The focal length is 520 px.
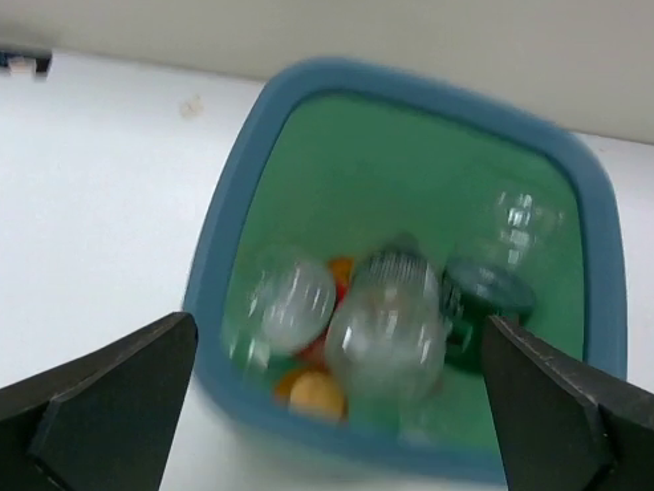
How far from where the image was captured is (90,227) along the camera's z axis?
19.64 inches

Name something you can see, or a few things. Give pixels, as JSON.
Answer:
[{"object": "blurred clear plastic bottle", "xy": [386, 324]}]

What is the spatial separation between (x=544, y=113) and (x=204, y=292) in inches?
22.63

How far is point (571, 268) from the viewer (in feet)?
0.947

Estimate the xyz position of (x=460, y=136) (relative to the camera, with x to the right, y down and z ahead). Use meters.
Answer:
(0.088, -0.071, 0.340)

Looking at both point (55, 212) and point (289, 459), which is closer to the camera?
point (289, 459)

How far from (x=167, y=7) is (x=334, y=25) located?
0.579 feet

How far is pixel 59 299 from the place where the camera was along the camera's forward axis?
0.465 meters

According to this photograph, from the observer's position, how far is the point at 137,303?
1.555 feet

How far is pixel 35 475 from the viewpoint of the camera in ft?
0.259

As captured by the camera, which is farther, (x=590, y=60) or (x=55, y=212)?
(x=590, y=60)

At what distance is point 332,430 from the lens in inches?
8.26

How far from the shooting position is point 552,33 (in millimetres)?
551

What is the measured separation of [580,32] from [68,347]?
588 mm

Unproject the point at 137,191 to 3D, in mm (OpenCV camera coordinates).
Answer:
(-185, -52, 522)

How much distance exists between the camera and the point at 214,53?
61.2 cm

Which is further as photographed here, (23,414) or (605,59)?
(605,59)
